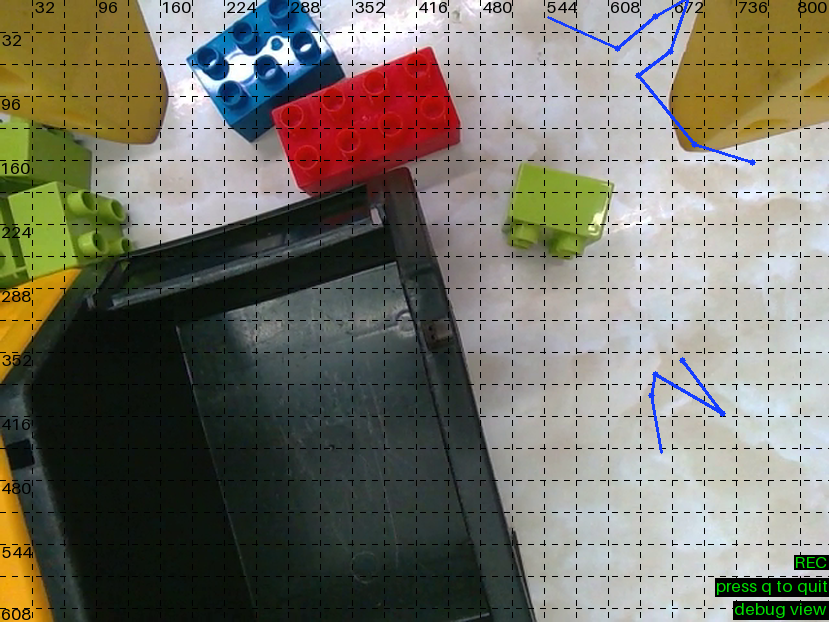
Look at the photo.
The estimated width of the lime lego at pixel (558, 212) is 32 mm.
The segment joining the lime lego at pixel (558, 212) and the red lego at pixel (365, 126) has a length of 76 mm.
